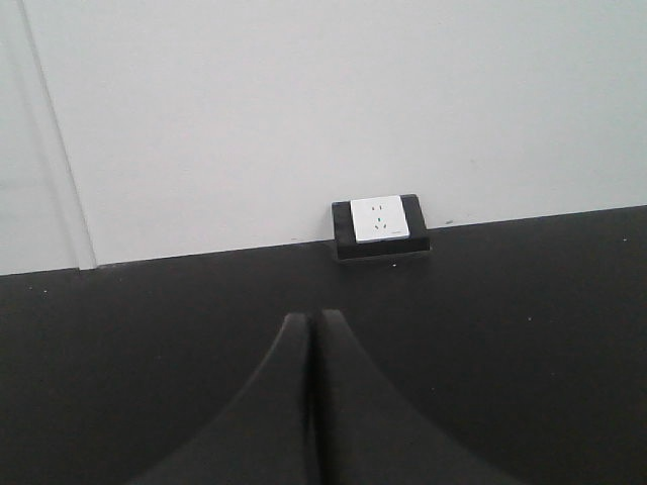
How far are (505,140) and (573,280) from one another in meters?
0.268

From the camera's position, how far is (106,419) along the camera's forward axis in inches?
19.43

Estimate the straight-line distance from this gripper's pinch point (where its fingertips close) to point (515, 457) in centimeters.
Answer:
36.2

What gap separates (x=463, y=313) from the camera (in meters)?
0.606

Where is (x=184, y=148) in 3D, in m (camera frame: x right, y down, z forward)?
(-0.208, -0.117, 0.806)

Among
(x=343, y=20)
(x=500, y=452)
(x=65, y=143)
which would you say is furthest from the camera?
(x=65, y=143)

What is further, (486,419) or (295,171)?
(295,171)

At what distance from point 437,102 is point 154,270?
1.754ft

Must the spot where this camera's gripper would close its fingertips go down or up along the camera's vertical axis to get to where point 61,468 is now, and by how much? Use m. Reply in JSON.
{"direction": "down", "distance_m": 0.191}

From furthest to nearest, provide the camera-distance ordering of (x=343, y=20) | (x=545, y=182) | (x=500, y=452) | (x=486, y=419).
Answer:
(x=545, y=182)
(x=343, y=20)
(x=486, y=419)
(x=500, y=452)

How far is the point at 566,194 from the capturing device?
2.806 feet

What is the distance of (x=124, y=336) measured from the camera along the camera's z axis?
2.087 ft

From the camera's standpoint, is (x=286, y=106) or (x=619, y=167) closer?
(x=286, y=106)

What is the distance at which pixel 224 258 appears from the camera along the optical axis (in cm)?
84.0

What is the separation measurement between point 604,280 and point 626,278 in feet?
0.095

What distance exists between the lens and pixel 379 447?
2.56 inches

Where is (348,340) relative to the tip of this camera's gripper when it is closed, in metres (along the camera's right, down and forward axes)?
(0.007, -0.006, -0.020)

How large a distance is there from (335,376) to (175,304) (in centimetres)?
65.3

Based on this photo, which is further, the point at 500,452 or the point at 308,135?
the point at 308,135

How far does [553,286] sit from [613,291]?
66 mm

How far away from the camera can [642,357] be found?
1.627ft

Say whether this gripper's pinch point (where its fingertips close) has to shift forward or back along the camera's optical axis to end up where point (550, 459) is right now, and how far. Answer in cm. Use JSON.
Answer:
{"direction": "forward", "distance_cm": 27.5}

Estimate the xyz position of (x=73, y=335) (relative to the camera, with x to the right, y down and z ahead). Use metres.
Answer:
(-0.313, 0.153, 0.651)

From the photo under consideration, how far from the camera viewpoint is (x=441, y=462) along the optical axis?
6.1cm

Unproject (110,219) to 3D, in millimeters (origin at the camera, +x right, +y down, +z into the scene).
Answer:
(-343, 0, 844)

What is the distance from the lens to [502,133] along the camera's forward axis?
0.813 meters

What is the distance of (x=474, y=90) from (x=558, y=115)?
147 mm
